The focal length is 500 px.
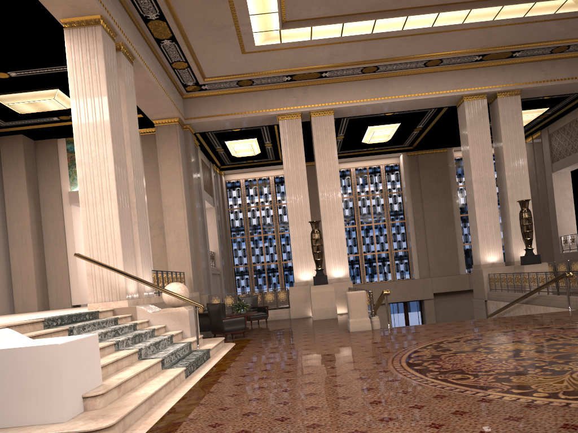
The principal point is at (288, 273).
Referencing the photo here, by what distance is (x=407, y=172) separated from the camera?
22186 millimetres

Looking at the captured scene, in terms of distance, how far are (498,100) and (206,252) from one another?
34.9 feet

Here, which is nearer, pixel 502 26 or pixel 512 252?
pixel 502 26

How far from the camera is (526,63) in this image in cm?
1522

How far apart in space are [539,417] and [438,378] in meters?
1.61

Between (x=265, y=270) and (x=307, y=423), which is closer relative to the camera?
(x=307, y=423)

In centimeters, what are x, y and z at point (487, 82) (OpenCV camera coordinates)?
(608, -588, 1525)

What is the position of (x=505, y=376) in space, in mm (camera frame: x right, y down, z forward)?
(2155, 1030, 4950)

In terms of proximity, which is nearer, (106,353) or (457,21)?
(106,353)

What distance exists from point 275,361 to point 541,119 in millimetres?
17439

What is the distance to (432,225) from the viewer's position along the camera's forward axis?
2205 centimetres

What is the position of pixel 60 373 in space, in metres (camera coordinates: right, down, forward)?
(-1.93, 0.84, 4.20)

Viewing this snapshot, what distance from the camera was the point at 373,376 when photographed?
555 cm

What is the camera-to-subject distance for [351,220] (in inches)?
898

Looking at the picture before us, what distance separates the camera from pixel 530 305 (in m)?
12.2

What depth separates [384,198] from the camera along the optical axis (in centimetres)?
2276

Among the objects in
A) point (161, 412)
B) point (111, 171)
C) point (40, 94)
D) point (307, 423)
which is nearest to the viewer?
point (307, 423)

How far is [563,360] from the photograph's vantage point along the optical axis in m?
5.45

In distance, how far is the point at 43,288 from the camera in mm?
15410

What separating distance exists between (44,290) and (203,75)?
8.16 m

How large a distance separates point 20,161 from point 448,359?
556 inches

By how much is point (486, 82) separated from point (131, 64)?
10549 millimetres

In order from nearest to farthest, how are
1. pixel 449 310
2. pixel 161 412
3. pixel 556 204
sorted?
pixel 161 412 < pixel 556 204 < pixel 449 310
